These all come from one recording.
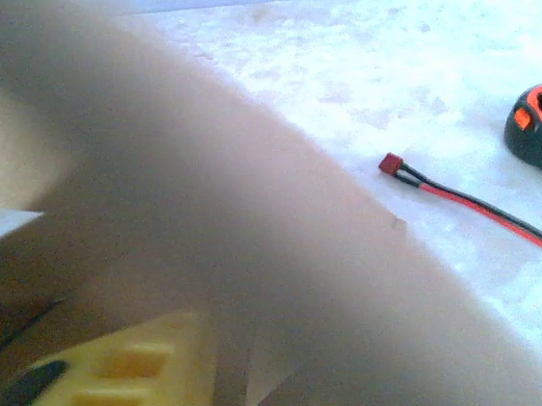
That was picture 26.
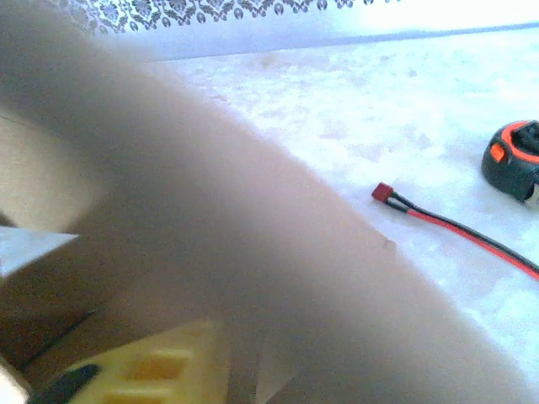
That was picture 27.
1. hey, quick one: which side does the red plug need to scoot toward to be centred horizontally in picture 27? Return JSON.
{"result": "left"}
